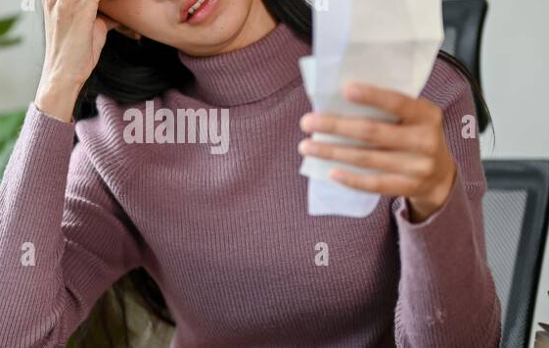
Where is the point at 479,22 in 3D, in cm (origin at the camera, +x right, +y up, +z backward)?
(31, 23, -174)

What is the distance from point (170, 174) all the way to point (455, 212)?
1.53ft

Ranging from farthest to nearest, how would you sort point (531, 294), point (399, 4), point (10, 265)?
point (531, 294)
point (10, 265)
point (399, 4)

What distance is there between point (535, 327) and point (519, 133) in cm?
48

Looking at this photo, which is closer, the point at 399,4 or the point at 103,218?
the point at 399,4

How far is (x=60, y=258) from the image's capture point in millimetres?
1265

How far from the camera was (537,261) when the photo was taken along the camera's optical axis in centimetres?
156

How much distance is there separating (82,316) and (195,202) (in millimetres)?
195

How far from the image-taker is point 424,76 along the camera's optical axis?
2.65 ft

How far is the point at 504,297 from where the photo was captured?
159 cm

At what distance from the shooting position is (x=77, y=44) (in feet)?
4.18

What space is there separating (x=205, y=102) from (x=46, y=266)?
0.35 metres

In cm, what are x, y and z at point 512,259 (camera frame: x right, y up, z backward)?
(33, -12, -160)

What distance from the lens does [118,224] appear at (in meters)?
1.40

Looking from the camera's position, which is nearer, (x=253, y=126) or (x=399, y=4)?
(x=399, y=4)

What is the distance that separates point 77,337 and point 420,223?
2.31 ft

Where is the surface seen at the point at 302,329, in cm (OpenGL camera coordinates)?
(3, -19, -137)

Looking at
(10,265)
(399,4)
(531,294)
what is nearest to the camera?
(399,4)

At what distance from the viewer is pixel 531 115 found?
2.81m

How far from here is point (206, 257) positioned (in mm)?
1348

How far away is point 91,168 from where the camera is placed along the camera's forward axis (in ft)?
4.57

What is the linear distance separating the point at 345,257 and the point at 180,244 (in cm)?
20
